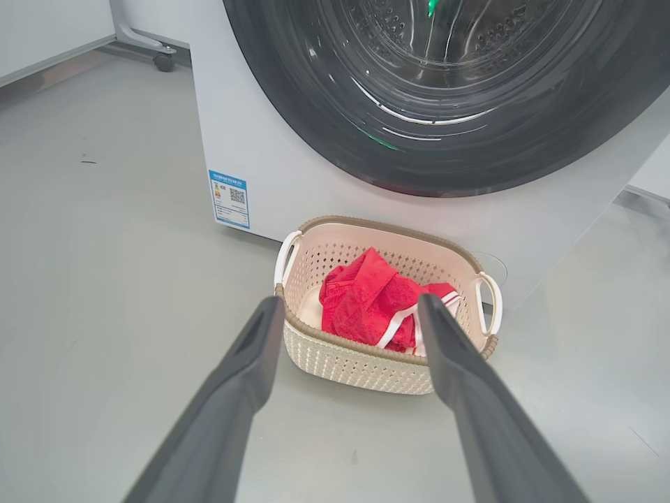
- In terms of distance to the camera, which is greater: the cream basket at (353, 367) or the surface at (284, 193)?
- The surface at (284, 193) is the more distant one.
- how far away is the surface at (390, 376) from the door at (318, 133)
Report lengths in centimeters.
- The distance is about 32.9 cm.
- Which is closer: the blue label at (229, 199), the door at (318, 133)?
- Closer: the door
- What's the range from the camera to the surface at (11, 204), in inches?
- Around 21.2 in.
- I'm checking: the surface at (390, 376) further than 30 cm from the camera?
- Yes
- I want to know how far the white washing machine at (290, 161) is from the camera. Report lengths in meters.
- The depth is 0.519 m.
